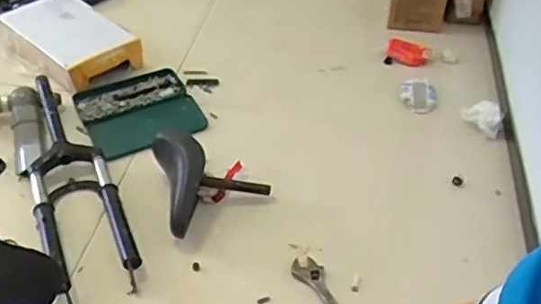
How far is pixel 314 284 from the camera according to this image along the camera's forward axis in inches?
40.36

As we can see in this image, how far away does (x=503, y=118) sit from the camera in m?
1.285

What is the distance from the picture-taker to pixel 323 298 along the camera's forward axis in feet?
3.305

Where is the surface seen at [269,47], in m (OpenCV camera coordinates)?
(-0.002, -0.281, 1.609)

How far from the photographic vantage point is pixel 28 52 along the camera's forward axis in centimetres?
152.9

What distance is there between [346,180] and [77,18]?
0.847 metres

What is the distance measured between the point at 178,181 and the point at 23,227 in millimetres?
313

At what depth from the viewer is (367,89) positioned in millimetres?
1449

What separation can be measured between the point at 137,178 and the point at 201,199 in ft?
0.486

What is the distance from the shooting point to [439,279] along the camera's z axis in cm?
101.8

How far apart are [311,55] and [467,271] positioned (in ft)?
2.469

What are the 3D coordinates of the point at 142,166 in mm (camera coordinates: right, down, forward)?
(-261, 29, 1230)

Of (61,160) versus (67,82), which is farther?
(67,82)

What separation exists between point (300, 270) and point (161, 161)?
36.9 cm

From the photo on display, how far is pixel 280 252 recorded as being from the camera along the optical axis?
107.3 cm

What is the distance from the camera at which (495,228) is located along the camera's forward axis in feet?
3.596

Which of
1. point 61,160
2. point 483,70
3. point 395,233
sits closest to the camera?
point 395,233

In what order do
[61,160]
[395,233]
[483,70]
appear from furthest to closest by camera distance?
[483,70] → [61,160] → [395,233]

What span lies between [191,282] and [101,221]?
213mm

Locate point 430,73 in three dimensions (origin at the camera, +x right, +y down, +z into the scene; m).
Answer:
(0.387, -0.191, 1.444)

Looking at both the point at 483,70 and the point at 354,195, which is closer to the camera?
the point at 354,195

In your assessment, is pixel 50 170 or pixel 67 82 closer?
pixel 50 170

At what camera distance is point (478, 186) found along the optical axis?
3.875ft
